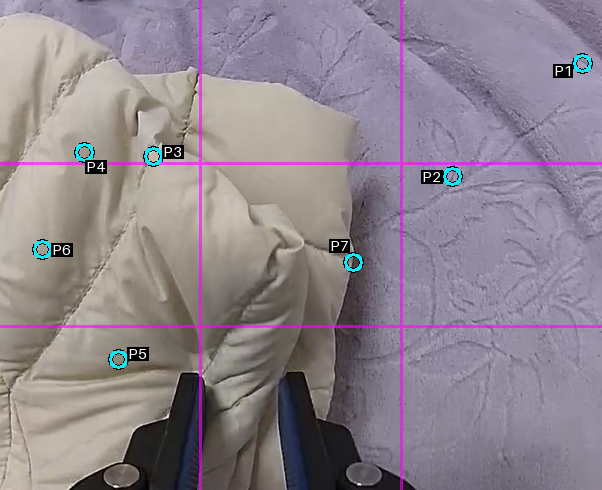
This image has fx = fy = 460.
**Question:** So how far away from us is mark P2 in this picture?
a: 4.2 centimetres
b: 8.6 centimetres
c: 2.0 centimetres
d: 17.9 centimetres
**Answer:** d

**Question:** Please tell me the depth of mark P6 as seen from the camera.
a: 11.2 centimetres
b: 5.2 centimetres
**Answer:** a

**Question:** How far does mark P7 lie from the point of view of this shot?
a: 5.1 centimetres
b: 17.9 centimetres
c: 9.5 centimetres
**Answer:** b

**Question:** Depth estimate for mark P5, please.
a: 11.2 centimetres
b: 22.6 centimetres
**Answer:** a

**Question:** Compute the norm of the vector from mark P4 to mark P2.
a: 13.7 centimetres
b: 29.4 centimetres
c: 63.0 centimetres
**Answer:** a

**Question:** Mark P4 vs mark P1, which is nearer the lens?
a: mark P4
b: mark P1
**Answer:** a

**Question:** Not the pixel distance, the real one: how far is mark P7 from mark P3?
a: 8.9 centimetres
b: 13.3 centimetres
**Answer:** a

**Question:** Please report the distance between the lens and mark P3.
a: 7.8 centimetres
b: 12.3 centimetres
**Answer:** b

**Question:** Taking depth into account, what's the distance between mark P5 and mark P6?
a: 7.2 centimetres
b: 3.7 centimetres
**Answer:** b

